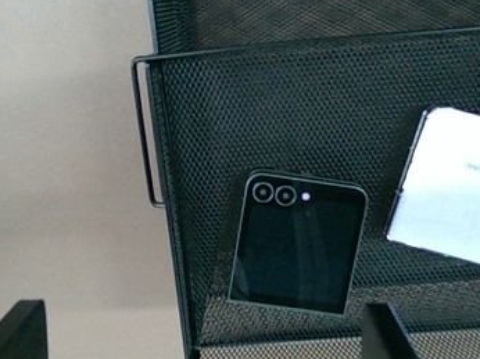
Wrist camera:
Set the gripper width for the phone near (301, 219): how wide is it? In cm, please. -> 7.0 cm
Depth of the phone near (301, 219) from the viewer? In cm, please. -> 31.0 cm
